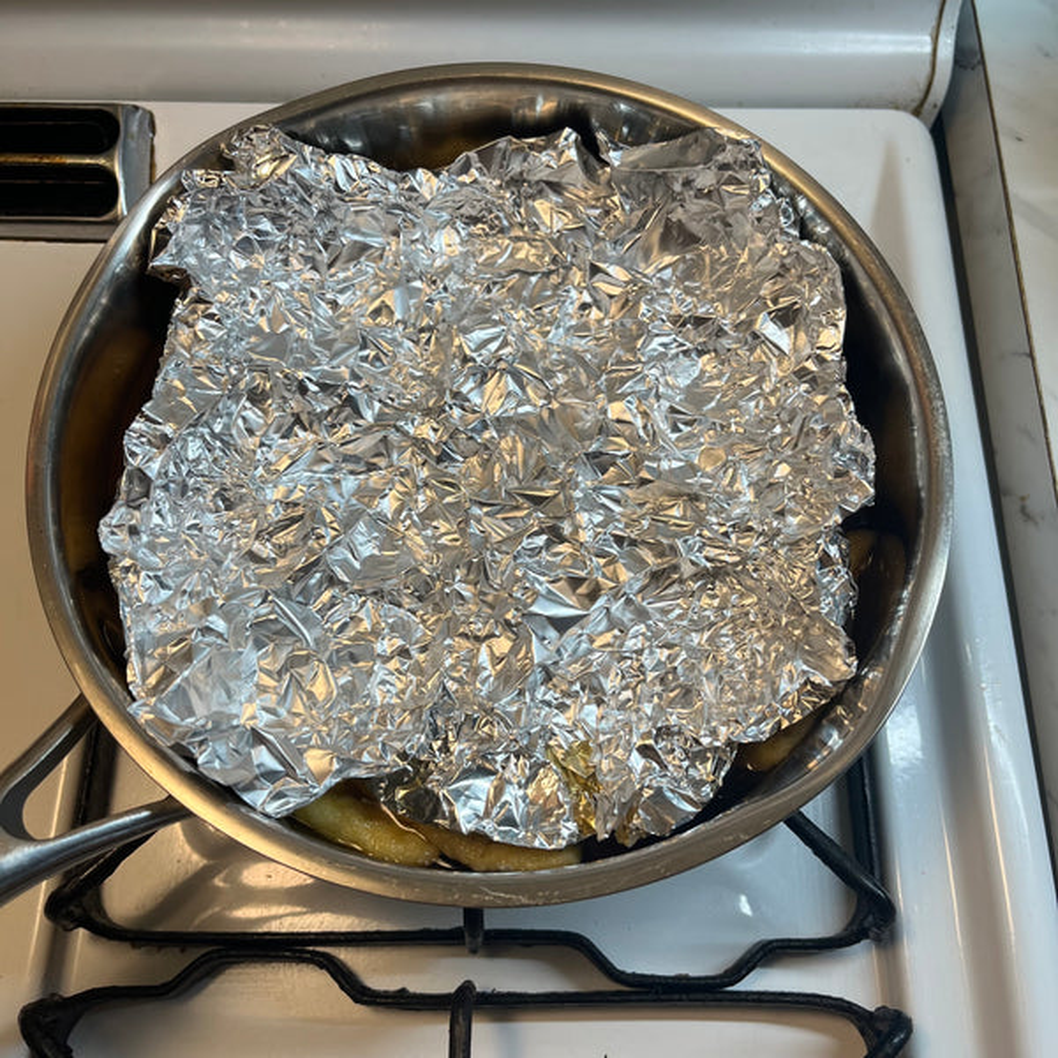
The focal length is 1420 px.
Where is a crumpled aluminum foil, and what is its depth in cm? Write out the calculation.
Location: (492, 482)
Edge pixels: (111, 556), (847, 408)
Size in the image = √((847 - 111)² + (556 - 408)²) = 751 px
True size ≈ 24.0 cm
Distance = focal length · true size / size in the image = 1420 · 24.0 / 751 = 45.4 cm
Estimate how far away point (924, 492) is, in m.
0.431
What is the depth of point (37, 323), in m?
0.504
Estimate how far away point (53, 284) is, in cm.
51.0
